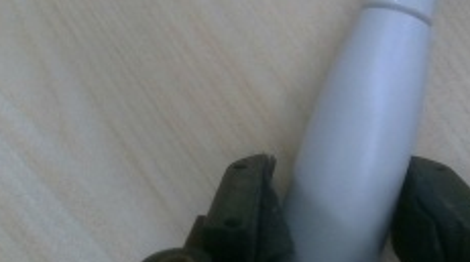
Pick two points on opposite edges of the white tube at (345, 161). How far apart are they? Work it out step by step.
Actual span ≈ 2.1 cm
Edges: (302, 148), (401, 178)
Span in the image = sqrt((401 - 302)^2 + (178 - 148)^2) = 103 px
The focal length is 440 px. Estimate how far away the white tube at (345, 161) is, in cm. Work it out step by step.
Distance = focal length * actual span / span in the image = 440 * 2.1 / 103 = 9.0 cm
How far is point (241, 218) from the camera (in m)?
0.073
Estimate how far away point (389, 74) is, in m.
0.100
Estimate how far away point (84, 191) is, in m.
0.117
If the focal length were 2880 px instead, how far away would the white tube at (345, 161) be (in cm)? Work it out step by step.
Distance = focal length * actual span / span in the image = 2880 * 2.1 / 103 = 58.7 cm
